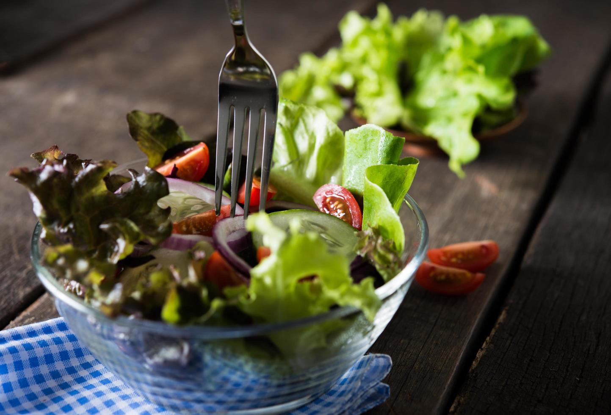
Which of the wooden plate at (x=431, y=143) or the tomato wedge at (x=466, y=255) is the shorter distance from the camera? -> tomato wedge
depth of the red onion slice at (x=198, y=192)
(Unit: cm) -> 47.0
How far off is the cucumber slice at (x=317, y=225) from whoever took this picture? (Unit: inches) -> 17.3
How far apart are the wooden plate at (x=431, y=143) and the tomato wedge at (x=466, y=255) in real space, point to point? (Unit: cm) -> 15.5
